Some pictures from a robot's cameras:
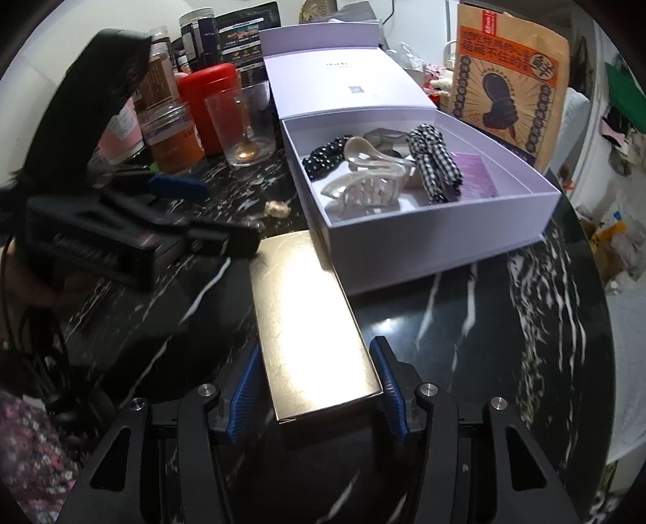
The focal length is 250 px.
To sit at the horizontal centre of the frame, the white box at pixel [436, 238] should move left.
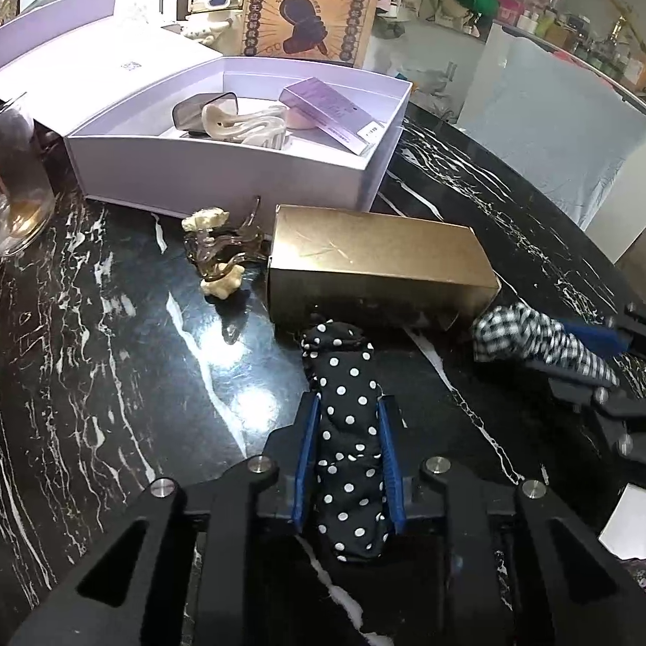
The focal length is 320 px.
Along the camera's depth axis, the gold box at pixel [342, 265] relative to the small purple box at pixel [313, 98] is closer.
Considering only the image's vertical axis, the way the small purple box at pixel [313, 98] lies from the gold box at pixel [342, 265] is up.
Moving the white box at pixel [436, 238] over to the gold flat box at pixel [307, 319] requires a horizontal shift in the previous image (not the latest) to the left.
